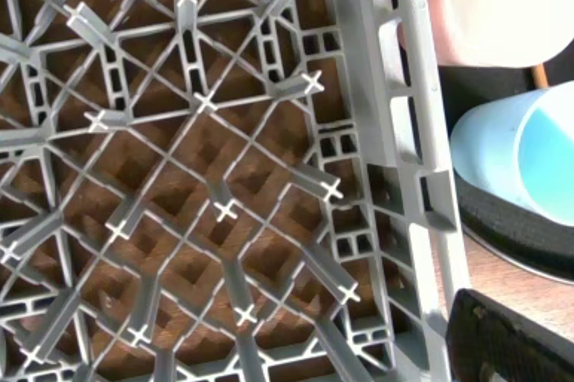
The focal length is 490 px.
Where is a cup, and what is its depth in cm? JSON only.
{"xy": [552, 146], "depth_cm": 29.6}
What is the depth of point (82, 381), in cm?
30.1
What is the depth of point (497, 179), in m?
0.27
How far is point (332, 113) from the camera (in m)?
0.32
